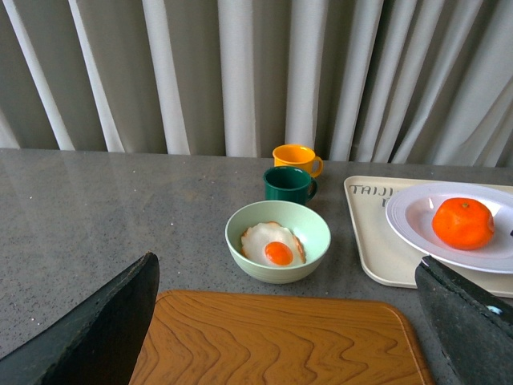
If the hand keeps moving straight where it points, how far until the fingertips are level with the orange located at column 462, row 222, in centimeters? Approx. 26.6 cm.
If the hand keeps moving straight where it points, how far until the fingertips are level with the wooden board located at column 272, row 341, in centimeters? Approx. 12.4 cm.
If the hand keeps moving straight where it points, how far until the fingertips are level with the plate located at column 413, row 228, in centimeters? Approx. 31.1 cm.
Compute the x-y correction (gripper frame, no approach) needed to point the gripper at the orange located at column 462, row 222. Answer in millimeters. Right 263 mm, then down 167 mm.
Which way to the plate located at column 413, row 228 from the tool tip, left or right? Right.
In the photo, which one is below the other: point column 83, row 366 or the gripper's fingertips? Point column 83, row 366.
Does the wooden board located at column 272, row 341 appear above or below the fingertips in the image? Below.
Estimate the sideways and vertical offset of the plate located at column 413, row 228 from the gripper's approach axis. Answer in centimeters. Right 22.7 cm, then down 21.0 cm.
